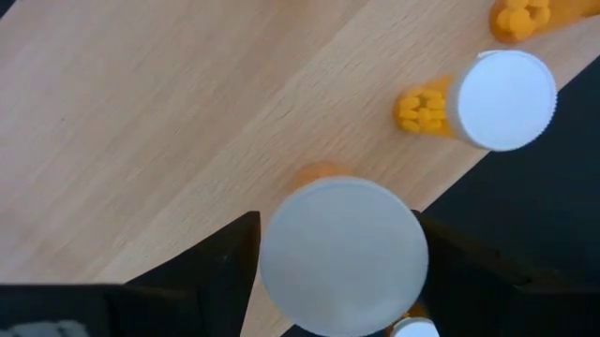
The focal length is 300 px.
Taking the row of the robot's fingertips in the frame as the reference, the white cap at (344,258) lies below it.
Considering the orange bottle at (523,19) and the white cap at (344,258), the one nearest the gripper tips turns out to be the white cap.
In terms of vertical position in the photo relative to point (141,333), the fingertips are further up.
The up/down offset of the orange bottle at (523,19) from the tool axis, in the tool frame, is 70 mm up.
